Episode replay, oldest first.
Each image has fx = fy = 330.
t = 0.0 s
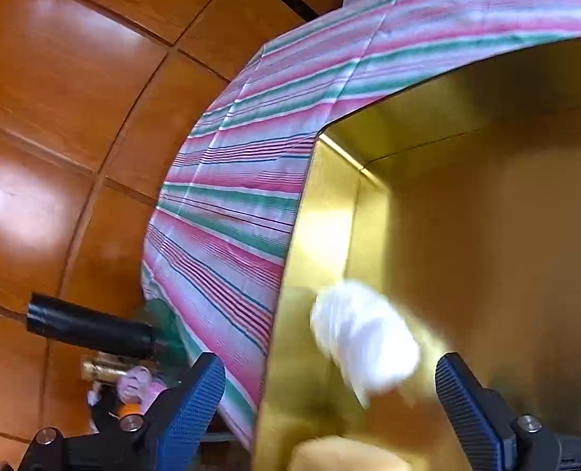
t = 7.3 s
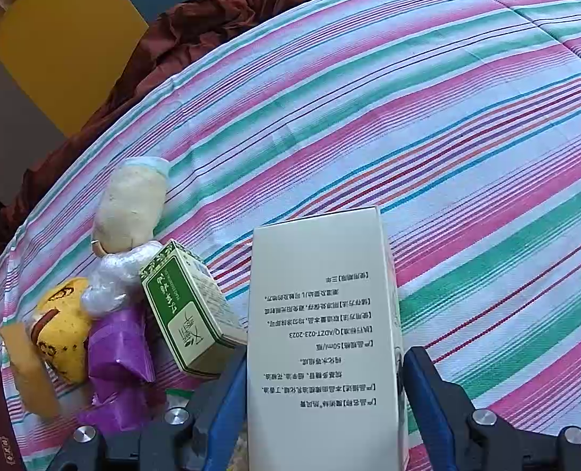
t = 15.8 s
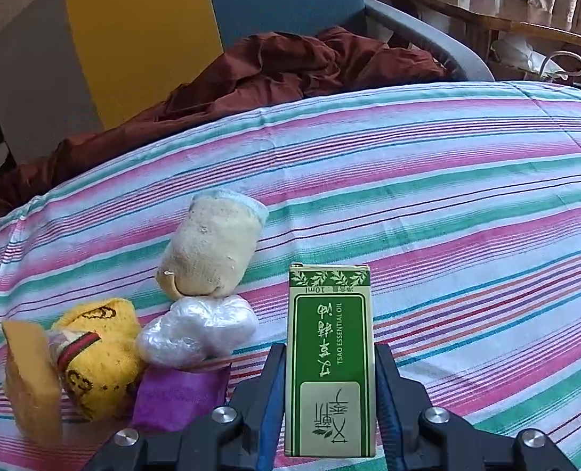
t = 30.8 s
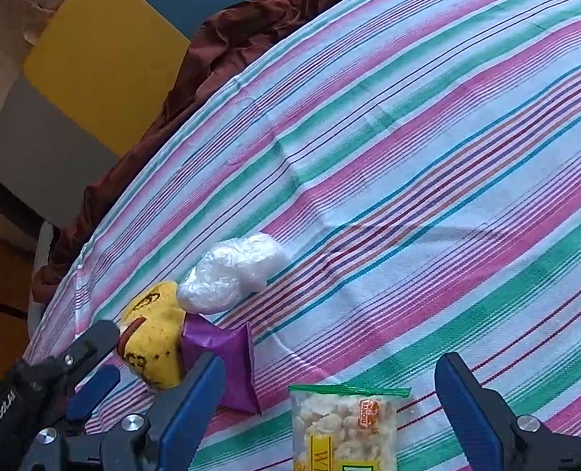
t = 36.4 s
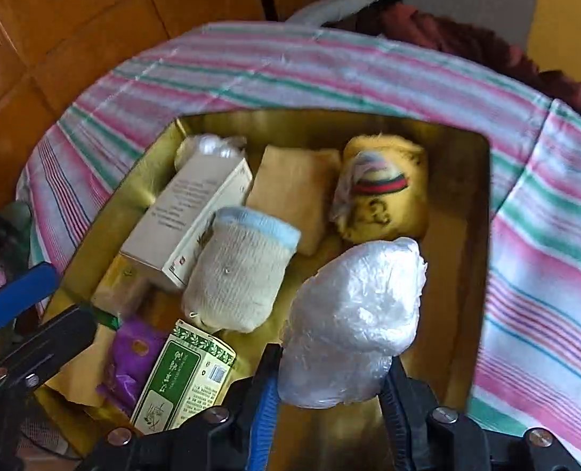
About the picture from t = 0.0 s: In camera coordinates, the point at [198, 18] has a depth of 760 mm.
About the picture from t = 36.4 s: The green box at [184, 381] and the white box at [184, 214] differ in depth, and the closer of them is the green box.
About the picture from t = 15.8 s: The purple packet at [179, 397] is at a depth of 141 mm.
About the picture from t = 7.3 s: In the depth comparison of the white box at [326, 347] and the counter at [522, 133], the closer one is the white box.
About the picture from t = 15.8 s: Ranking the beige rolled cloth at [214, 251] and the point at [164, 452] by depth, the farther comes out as the beige rolled cloth at [214, 251].
